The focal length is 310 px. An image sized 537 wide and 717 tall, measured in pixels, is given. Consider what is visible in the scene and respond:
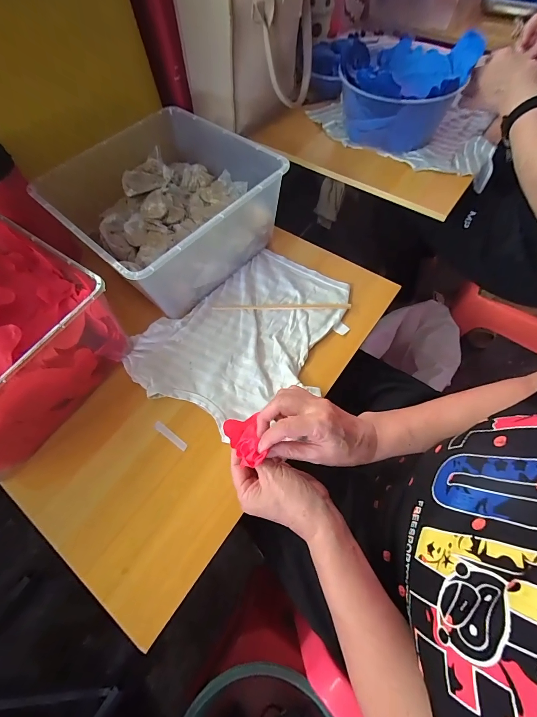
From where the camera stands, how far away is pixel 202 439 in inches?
16.91

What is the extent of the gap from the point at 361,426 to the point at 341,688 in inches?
10.55

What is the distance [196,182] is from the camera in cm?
58.9

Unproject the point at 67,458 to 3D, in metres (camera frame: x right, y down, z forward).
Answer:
(-0.281, 0.140, 0.435)

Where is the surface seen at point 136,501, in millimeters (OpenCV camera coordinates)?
(-170, 183, 399)

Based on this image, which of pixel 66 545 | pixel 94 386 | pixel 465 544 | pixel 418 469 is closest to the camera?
pixel 465 544

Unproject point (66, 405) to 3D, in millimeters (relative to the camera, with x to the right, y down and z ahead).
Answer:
(-286, 67, 440)

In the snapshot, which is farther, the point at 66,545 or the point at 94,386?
the point at 94,386

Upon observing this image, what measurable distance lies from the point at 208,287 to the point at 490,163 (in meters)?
0.575

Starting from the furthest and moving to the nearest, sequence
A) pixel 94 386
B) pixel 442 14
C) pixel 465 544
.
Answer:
pixel 442 14, pixel 94 386, pixel 465 544

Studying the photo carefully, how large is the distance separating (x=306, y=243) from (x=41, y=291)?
0.432 m

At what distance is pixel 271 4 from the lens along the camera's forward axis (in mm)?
503

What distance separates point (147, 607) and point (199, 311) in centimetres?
39.1

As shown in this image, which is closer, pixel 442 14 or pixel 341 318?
pixel 341 318

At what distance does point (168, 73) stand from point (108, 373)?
627mm

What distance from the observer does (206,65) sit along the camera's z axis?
60.3 centimetres

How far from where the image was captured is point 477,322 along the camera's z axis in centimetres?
75.9

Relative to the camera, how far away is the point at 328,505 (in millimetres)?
320

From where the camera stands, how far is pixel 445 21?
1.133 meters

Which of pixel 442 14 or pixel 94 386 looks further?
pixel 442 14

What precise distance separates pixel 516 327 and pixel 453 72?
527 mm

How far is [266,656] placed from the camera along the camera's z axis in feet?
1.555

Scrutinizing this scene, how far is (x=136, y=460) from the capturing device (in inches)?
16.64
